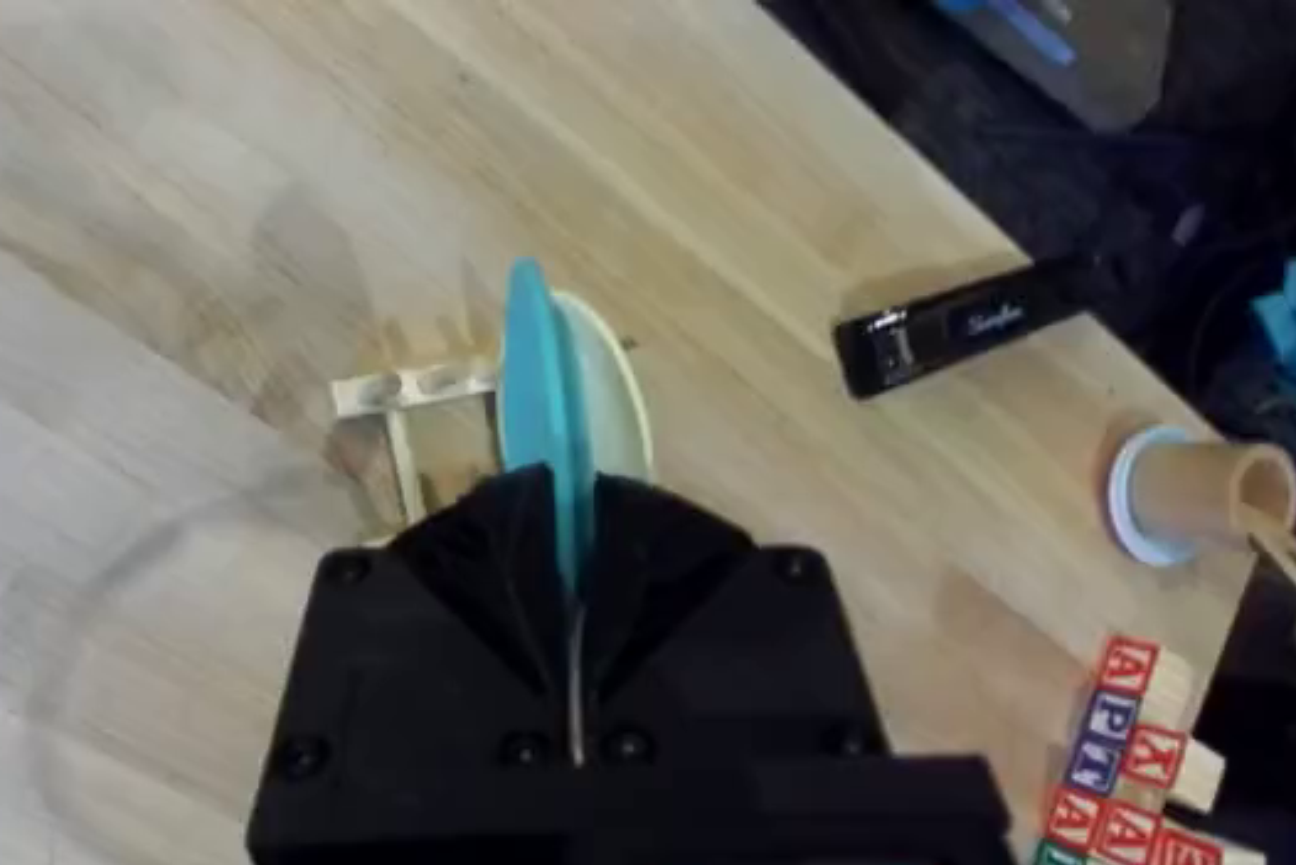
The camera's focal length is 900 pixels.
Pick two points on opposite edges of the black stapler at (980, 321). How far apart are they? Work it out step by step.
True size ≈ 13.7 cm
Opposite edges: (842, 363), (1080, 291)
Apparent size = sqrt((1080 - 842)^2 + (363 - 291)^2) = 249 px
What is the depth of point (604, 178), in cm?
43.0
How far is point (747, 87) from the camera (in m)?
0.46
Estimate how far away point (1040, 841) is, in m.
0.50
